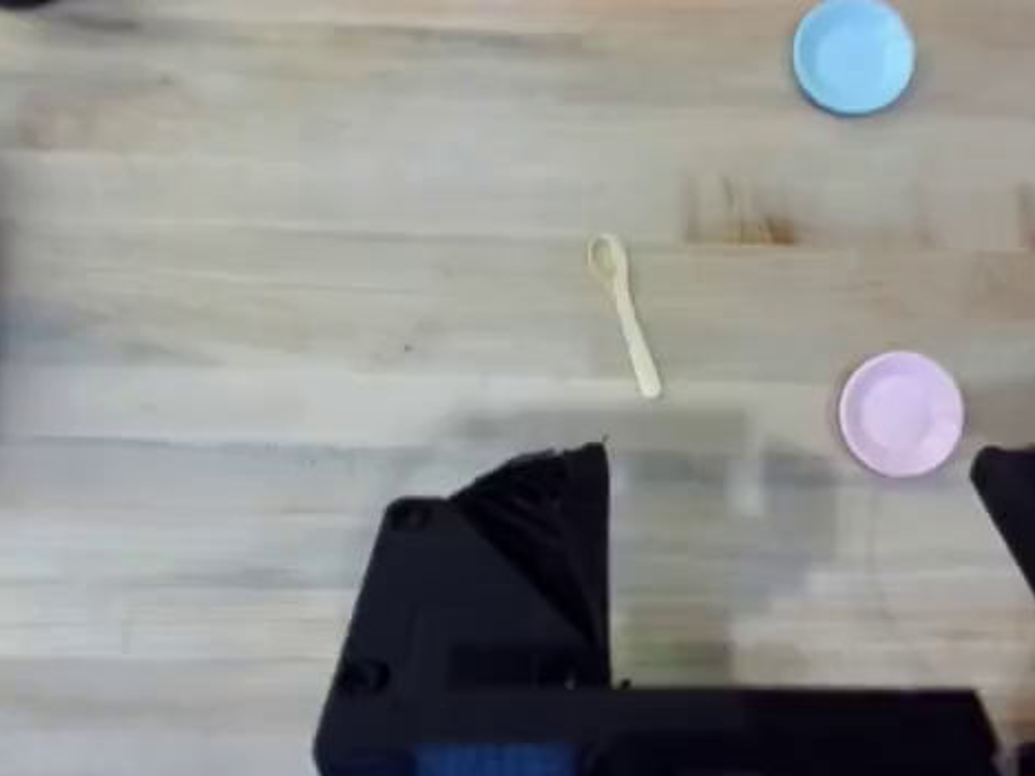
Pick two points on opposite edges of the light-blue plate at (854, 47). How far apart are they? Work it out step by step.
Physical size ≈ 8.0 cm
Opposite edges: (792, 57), (914, 57)
Size in the image = 914 - 792 = 122 px
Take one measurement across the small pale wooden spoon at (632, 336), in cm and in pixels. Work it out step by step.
Physical size ≈ 11.0 cm
Opposite edges: (599, 235), (653, 397)
Size in the image = √((653 - 599)² + (397 - 235)²) = 171 px
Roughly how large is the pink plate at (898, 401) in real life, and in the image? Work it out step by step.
Physical size ≈ 7.9 cm
Opposite edges: (901, 352), (901, 476)
Size in the image = 476 - 352 = 124 px
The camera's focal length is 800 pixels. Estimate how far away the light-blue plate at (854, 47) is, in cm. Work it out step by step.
Distance from the camera = focal length × physical size / size in the image = 800 × 8.0 / 122 = 52.5 cm
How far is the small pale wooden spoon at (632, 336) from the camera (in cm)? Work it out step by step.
Distance from the camera = focal length × physical size / size in the image = 800 × 11.0 / 171 = 51.5 cm
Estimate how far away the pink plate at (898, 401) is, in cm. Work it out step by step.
Distance from the camera = focal length × physical size / size in the image = 800 × 7.9 / 124 = 51.0 cm
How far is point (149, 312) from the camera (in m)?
0.509
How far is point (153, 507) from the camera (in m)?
0.502
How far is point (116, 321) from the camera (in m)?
0.508
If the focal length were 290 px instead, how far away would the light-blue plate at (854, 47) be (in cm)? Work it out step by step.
Distance from the camera = focal length × physical size / size in the image = 290 × 8.0 / 122 = 19.0 cm
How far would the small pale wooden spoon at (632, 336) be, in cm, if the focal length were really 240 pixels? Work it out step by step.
Distance from the camera = focal length × physical size / size in the image = 240 × 11.0 / 171 = 15.4 cm
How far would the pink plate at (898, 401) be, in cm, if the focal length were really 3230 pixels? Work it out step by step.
Distance from the camera = focal length × physical size / size in the image = 3230 × 7.9 / 124 = 205.8 cm
